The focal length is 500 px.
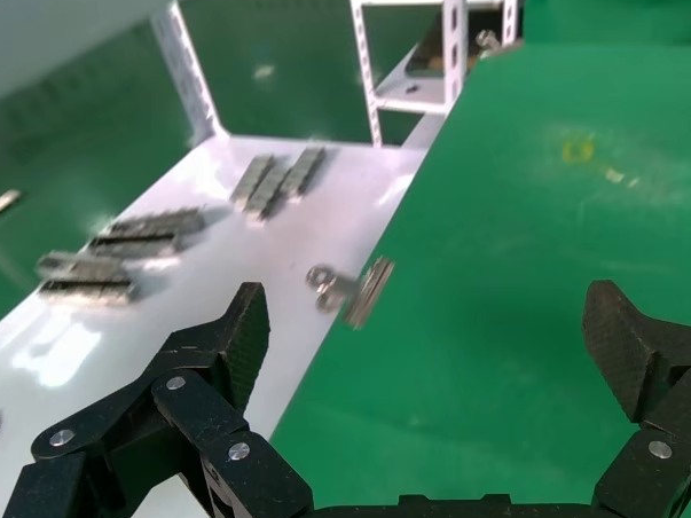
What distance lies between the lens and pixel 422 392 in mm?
321

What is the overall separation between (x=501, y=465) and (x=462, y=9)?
0.504 m

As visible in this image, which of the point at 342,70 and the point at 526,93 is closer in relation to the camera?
the point at 526,93

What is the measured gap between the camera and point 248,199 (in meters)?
0.659

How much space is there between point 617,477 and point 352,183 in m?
0.606

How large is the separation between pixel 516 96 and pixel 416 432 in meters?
0.433

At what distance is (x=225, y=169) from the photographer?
741mm

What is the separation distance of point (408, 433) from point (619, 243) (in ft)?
0.763

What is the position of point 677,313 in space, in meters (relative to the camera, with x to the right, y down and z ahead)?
(0.232, 0.038, 0.327)

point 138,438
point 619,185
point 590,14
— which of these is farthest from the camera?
point 590,14

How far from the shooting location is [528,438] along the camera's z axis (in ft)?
0.937

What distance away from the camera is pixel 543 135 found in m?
0.508

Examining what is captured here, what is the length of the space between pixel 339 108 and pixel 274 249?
1771 mm

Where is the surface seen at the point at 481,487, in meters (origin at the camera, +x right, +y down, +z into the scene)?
(0.076, 0.128, 0.270)

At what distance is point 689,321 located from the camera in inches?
12.66

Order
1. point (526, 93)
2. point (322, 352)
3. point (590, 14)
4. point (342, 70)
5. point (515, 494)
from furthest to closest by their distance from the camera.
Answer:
point (342, 70) → point (590, 14) → point (526, 93) → point (322, 352) → point (515, 494)

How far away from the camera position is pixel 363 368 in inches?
13.49

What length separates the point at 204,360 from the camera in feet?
0.388

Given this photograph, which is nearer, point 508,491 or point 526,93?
point 508,491

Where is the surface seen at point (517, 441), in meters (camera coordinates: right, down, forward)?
(0.102, 0.108, 0.285)

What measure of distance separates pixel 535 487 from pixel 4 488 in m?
0.416

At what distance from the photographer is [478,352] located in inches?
13.19
